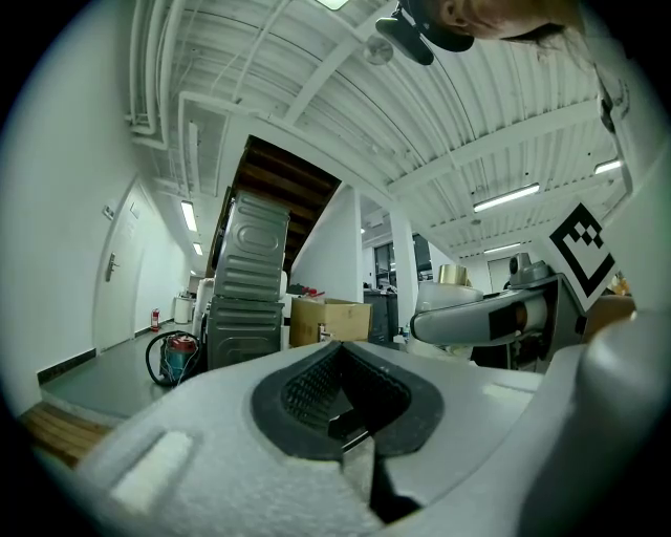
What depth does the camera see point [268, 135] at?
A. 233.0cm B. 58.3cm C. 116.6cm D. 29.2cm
C
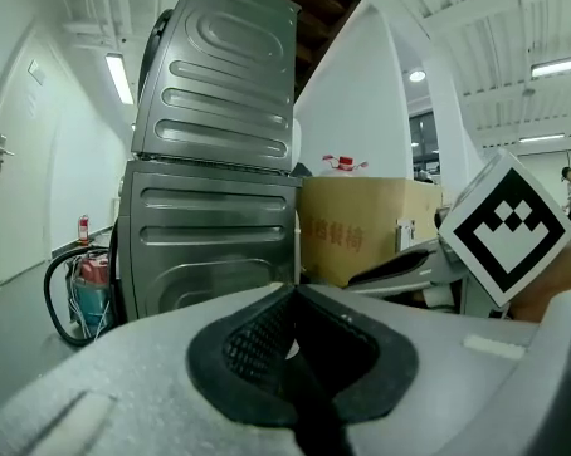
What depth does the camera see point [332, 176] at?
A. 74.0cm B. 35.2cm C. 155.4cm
A
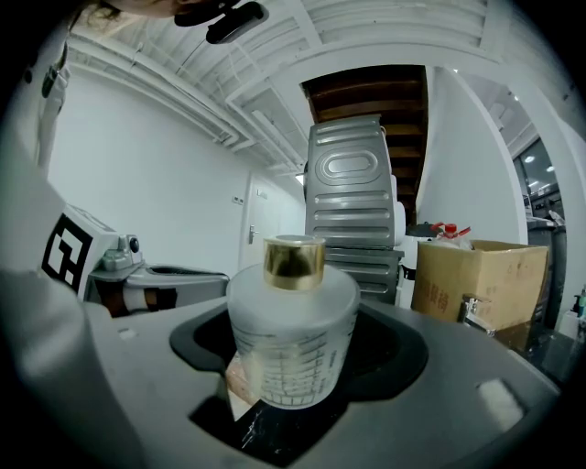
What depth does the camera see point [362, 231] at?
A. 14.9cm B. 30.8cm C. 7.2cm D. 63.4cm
D
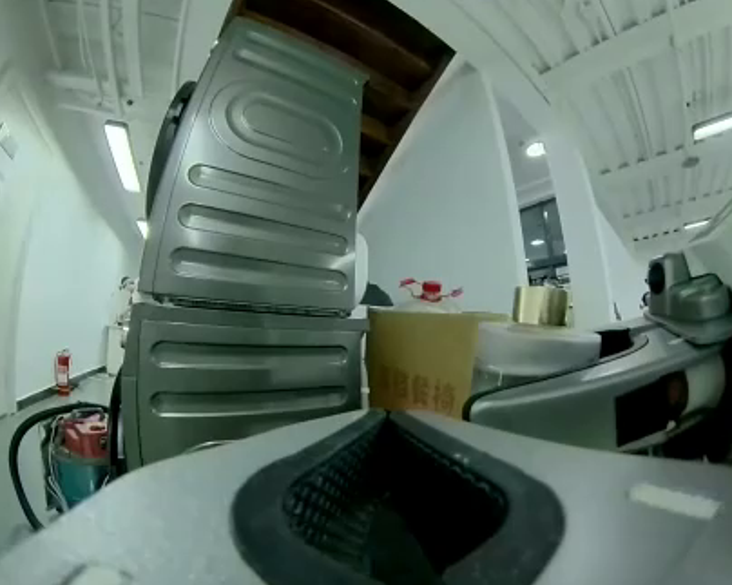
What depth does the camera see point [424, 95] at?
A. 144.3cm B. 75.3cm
A
